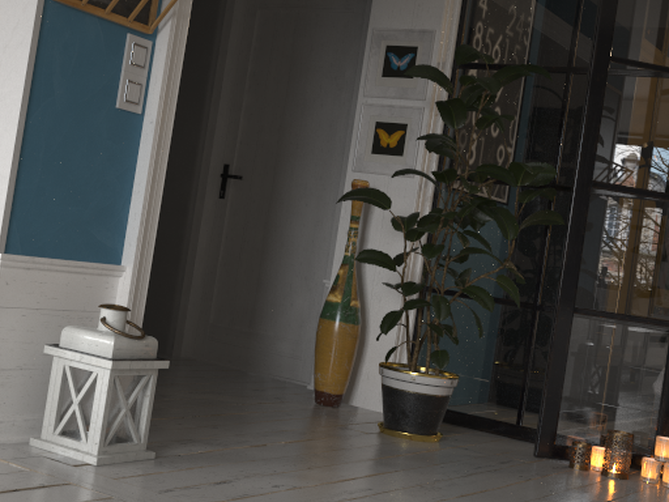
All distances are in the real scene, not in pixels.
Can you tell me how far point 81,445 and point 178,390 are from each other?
1.86 metres

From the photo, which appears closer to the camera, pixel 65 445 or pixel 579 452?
pixel 65 445

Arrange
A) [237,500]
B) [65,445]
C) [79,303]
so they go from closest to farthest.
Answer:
[237,500]
[65,445]
[79,303]

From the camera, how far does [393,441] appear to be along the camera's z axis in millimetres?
4937

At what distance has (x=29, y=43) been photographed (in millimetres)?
3519

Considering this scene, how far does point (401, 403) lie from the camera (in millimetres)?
5043

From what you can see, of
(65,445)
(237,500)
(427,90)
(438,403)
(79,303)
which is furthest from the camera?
(427,90)

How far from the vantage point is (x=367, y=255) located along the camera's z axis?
506cm

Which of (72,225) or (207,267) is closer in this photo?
(72,225)

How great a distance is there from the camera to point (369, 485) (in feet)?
12.8

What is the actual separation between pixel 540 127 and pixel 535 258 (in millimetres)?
636

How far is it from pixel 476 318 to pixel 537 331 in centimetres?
46

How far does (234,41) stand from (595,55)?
8.35ft

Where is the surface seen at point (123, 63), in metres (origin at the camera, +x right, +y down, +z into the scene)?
(-0.72, -0.64, 3.89)

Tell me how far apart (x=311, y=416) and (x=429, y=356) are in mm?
608

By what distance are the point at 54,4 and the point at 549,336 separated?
2.97 metres

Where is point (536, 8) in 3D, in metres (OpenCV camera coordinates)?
(0.99, -1.19, 5.70)

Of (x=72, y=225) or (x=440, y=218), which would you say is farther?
(x=440, y=218)

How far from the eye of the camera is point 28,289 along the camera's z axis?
3.65m

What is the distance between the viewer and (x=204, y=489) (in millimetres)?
3438

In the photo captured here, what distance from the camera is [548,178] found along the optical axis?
208 inches

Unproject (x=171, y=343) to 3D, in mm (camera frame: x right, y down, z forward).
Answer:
(-965, 545, 6841)

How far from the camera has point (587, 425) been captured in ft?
16.8
